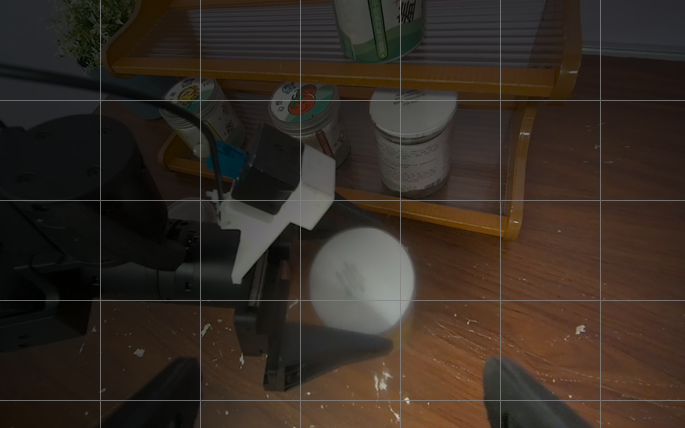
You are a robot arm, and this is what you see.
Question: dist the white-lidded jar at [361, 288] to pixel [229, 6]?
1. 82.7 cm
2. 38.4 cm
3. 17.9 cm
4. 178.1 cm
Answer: 2

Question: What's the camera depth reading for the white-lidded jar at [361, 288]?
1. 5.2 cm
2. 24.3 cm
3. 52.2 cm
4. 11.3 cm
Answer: 2

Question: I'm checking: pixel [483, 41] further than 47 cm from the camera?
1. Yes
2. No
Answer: 2

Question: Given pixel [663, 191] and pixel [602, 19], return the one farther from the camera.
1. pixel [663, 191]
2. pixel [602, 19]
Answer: 2

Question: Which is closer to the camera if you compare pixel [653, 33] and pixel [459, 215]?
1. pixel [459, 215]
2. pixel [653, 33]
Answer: 1

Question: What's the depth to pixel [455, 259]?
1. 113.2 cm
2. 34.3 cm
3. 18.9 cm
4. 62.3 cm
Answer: 2

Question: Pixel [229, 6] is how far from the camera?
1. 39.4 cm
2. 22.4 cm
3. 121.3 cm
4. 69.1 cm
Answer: 1

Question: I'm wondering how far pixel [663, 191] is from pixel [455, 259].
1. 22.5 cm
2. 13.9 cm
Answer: 1

